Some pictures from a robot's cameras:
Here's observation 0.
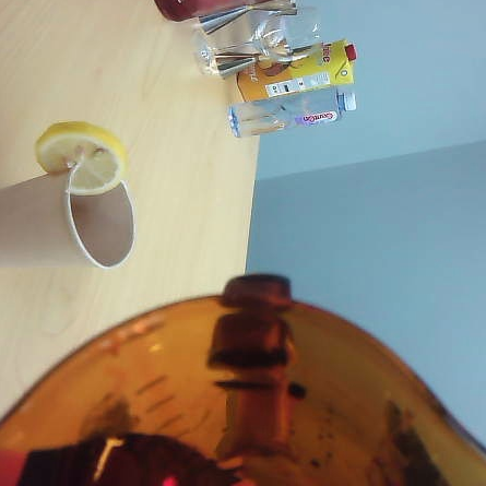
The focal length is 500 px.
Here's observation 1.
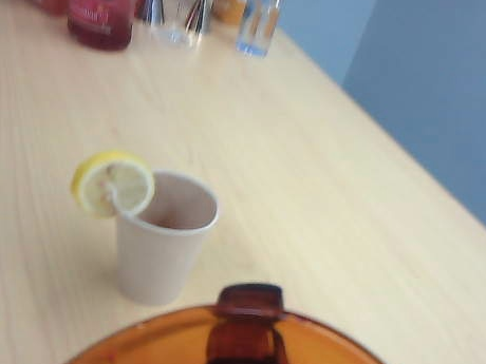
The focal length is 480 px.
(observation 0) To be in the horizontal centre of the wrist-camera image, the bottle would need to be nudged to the left.
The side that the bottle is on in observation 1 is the left.
